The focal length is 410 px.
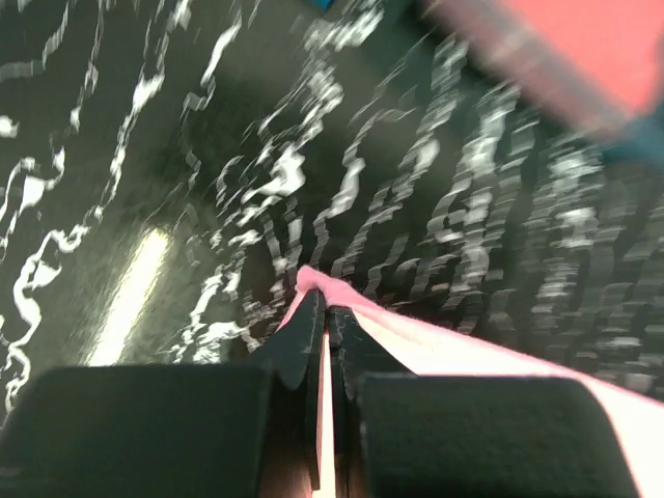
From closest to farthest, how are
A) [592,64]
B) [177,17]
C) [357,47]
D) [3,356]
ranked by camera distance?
[3,356] < [177,17] < [357,47] < [592,64]

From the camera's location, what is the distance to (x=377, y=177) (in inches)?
14.06

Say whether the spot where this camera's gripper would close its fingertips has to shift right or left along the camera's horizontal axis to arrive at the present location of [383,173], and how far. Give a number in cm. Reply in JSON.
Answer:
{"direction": "right", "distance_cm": 4.6}

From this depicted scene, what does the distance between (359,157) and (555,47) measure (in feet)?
0.688

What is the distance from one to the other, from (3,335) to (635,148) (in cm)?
60.5

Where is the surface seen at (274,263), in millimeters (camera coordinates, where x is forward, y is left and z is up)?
(336, 49, -8)

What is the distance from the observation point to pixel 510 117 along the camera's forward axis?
1.279ft

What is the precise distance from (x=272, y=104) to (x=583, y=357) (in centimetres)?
39.7

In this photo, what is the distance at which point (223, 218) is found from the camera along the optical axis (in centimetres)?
32.5

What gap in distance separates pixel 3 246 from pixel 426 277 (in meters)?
0.334

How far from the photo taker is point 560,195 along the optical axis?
406 millimetres

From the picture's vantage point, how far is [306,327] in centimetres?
11.2

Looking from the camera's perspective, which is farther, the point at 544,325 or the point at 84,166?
the point at 544,325

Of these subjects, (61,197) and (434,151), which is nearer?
(61,197)

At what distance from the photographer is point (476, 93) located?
1.247 ft

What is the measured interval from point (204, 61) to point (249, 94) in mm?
42

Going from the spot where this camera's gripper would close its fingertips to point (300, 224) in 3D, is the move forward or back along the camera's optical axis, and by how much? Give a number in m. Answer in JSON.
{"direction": "forward", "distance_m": 0.192}

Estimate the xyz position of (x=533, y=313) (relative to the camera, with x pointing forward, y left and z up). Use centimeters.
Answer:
(40.1, -20.0, -6.1)

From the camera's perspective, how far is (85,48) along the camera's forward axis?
0.298m

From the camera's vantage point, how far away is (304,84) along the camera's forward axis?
0.339m

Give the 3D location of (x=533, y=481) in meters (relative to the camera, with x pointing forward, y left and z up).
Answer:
(0.029, -0.015, -0.017)

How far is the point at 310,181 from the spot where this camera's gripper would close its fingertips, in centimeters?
21.0

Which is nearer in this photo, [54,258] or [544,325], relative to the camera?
[54,258]

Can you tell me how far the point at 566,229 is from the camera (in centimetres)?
40.9

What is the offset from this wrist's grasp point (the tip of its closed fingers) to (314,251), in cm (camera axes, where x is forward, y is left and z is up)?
(19.5, 1.4, 2.0)

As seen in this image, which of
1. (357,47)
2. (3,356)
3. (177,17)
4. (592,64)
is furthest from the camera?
(592,64)

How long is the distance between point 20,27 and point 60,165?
100 mm
